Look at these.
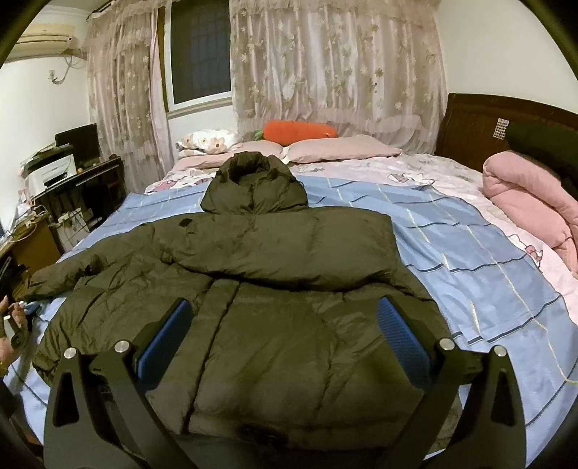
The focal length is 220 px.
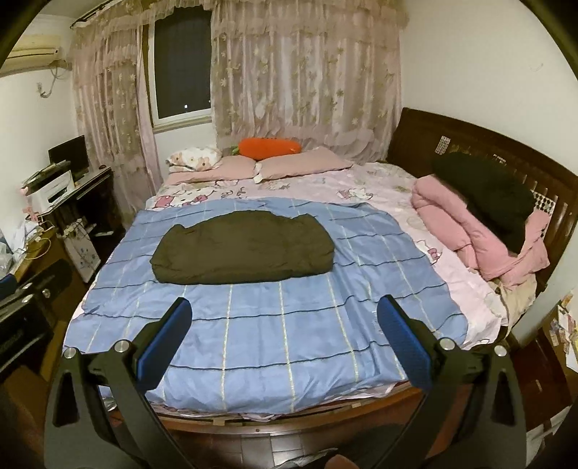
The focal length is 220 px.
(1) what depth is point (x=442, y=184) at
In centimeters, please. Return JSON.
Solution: {"value_cm": 84.1}
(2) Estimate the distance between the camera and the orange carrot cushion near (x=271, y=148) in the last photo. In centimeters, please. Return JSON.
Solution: {"value_cm": 165.8}
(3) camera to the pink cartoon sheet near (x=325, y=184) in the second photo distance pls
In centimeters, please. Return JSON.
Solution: {"value_cm": 137.7}
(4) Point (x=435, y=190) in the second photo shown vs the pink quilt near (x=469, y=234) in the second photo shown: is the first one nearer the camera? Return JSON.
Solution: {"value": false}
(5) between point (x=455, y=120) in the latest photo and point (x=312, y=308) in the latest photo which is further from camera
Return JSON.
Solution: {"value": "point (x=455, y=120) in the latest photo"}
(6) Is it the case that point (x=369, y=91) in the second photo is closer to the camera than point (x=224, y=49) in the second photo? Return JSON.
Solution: {"value": false}
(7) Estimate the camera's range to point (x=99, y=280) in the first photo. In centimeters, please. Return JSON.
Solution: {"value_cm": 30.3}
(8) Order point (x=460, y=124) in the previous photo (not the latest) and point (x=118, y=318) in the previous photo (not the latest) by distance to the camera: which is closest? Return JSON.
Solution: {"value": "point (x=118, y=318) in the previous photo (not the latest)"}
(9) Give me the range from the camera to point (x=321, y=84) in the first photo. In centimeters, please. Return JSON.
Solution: {"value_cm": 126.6}
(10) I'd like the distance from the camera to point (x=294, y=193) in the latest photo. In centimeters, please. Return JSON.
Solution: {"value_cm": 126.7}
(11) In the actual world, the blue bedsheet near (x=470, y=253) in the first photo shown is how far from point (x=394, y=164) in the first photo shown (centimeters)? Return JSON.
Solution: {"value_cm": 79.8}
